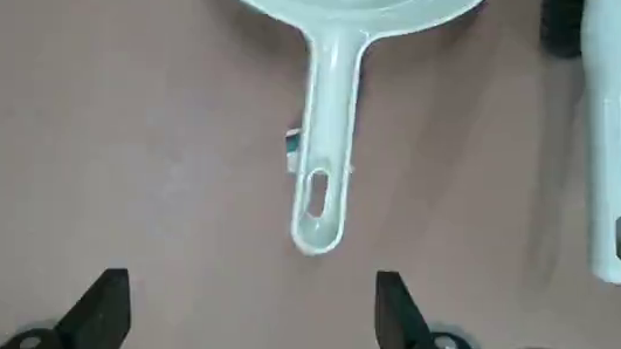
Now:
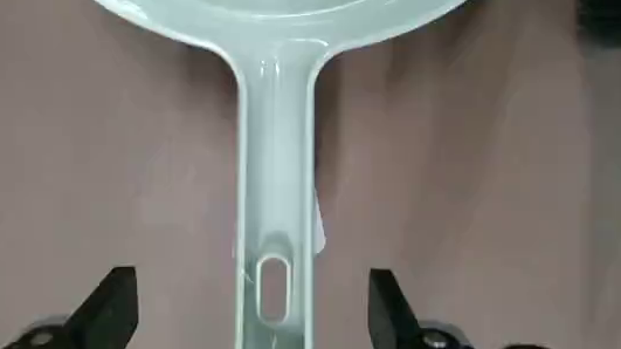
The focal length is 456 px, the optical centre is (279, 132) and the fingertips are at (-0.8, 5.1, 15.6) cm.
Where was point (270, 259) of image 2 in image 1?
[318, 171]
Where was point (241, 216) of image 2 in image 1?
[304, 142]
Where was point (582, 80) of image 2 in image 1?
[540, 82]
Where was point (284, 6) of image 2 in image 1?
[341, 3]
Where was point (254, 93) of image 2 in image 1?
[320, 62]
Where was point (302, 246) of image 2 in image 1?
[340, 168]
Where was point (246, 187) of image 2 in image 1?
[308, 123]
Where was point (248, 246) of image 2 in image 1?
[307, 160]
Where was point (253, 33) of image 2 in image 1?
[320, 20]
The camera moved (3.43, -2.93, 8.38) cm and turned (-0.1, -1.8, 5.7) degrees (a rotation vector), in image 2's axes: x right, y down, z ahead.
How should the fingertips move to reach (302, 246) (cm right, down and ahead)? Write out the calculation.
In image 1: (340, 168)
Lens distortion: small
With the camera's turn undone = (340, 168) rotated by (0.1, 1.8, -5.7) degrees = (358, 160)
Parallax in y = 160 - 246 = -86 px
Pixels from centre = 160 - 132 = 28 px
Depth = (focal length · move down - pixels from centre · move ahead) / parallax = (456 · (-2.93) - 28 · 8.38) / (-86) = (-1336.08 - 234.64) / (-86) = -1570.72 / (-86) = 18.3 cm
Right of the camera = (x - centre x) · depth / focal length = (302 - 279) · 18.3 / 456 = 0.9 cm
Down from the camera = (y - centre y) · depth / focal length = (246 - 132) · 18.3 / 456 = 4.6 cm
From the fingertips = (right, down, depth) - fingertips = (0.9, 4.6, 18.3) - (-0.8, 5.1, 15.6) = (1.7, -0.5, 2.7) cm
If I closed now, would that point be between the fingertips? no
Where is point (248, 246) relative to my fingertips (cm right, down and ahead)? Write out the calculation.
In image 1: (307, 160)
Lens distortion: small
With the camera's turn undone = (307, 160) rotated by (0.1, 1.8, -5.7) degrees = (324, 156)
Parallax in y = 156 - 246 = -90 px
Pixels from centre = 156 - 132 = 24 px
Depth = (focal length · move down - pixels from centre · move ahead) / parallax = (456 · (-2.93) - 24 · 8.38) / (-90) = (-1336.08 - 201.12) / (-90) = -1537.2 / (-90) = 17.1 cm
Right of the camera = (x - centre x) · depth / focal length = (248 - 279) · 17.1 / 456 = -1.2 cm
Down from the camera = (y - centre y) · depth / focal length = (246 - 132) · 17.1 / 456 = 4.3 cm
From the fingertips = (right, down, depth) - fingertips = (-1.2, 4.3, 17.1) - (-0.8, 5.1, 15.6) = (-0.4, -0.8, 1.5) cm
If I closed now, would that point be between the fingertips? no
